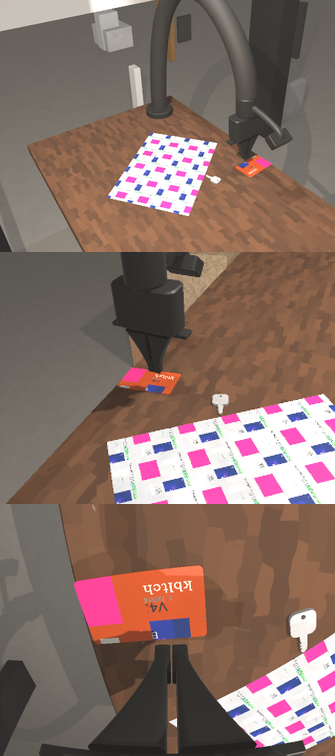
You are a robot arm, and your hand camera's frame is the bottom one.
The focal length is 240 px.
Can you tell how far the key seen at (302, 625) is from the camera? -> 16.1 cm.
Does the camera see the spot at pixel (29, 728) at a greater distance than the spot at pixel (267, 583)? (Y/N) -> Y.
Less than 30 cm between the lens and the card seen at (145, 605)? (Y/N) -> Y.
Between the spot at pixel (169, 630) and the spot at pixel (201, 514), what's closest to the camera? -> The spot at pixel (201, 514).
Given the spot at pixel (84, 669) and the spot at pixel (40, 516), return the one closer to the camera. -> The spot at pixel (40, 516).
